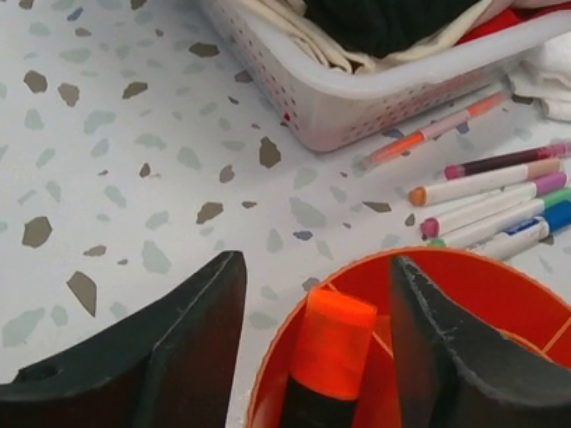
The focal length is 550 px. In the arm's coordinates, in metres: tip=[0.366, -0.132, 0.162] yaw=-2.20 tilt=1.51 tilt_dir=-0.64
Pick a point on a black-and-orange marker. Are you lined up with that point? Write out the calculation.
Black-and-orange marker: at (339, 322)
Where the gripper would land if lowered vertically: (292, 346)
Offset right in the image ≈ 0.015 m
Offset up in the image ≈ 0.003 m
Image right, in the arm's axes = (cos(yaw), sin(yaw)) = (cos(-2.20), sin(-2.20)) = (-0.589, -0.808)
Image up, in the arm's axes = (-sin(yaw), cos(yaw)) = (0.808, -0.589)
Move = offset right · image right + offset up · image up = 0.015 · (-0.589, -0.808) + 0.003 · (0.808, -0.589) = (-0.006, -0.014) m
Goal = tip + move = (0.366, -0.132) + (-0.006, -0.014) = (0.360, -0.146) m
Length of the move = √((-0.006)² + (-0.014)²) = 0.015 m
Lined up (within 0.02 m)? 0.015 < 0.02, so yes
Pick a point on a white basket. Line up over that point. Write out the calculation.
White basket: at (329, 108)
Where the gripper would land if lowered vertically: (292, 346)
Offset right in the image ≈ 0.015 m
Offset up in the image ≈ 0.139 m
Image right, in the arm's axes = (cos(yaw), sin(yaw)) = (cos(-2.20), sin(-2.20)) = (-0.589, -0.808)
Image up, in the arm's axes = (-sin(yaw), cos(yaw)) = (0.808, -0.589)
Move = offset right · image right + offset up · image up = 0.015 · (-0.589, -0.808) + 0.139 · (0.808, -0.589) = (0.103, -0.094) m
Goal = tip + move = (0.366, -0.132) + (0.103, -0.094) = (0.469, -0.226) m
Length of the move = √(0.103² + (-0.094)²) = 0.139 m
Lined up before the move (within 0.02 m)? 0.139 ≥ 0.02, so no
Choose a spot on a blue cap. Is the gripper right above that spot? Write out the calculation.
Blue cap: at (559, 214)
Where the gripper would land if lowered vertically: (292, 346)
Offset right in the image ≈ 0.181 m
Offset up in the image ≈ 0.129 m
Image right, in the arm's axes = (cos(yaw), sin(yaw)) = (cos(-2.20), sin(-2.20)) = (-0.589, -0.808)
Image up, in the arm's axes = (-sin(yaw), cos(yaw)) = (0.808, -0.589)
Move = offset right · image right + offset up · image up = 0.181 · (-0.589, -0.808) + 0.129 · (0.808, -0.589) = (-0.002, -0.222) m
Goal = tip + move = (0.366, -0.132) + (-0.002, -0.222) = (0.364, -0.354) m
Length of the move = √((-0.002)² + (-0.222)²) = 0.222 m
Lined up (within 0.02 m)? 0.222 ≥ 0.02, so no
